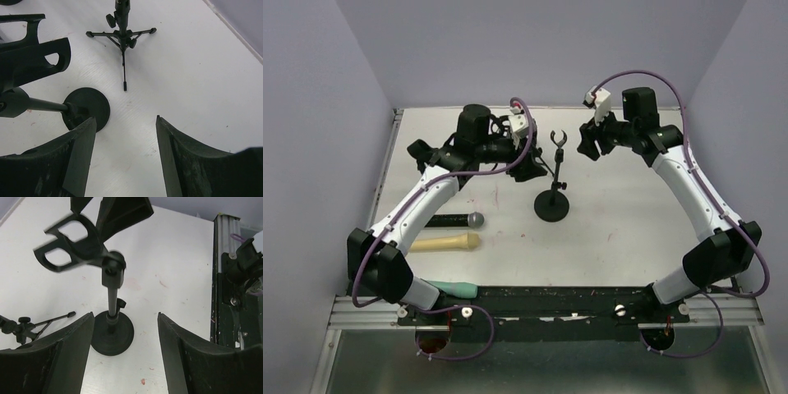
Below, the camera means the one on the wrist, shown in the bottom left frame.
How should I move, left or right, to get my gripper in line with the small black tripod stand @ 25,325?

left

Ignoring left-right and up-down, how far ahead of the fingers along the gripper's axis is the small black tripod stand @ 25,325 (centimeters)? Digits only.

8.1

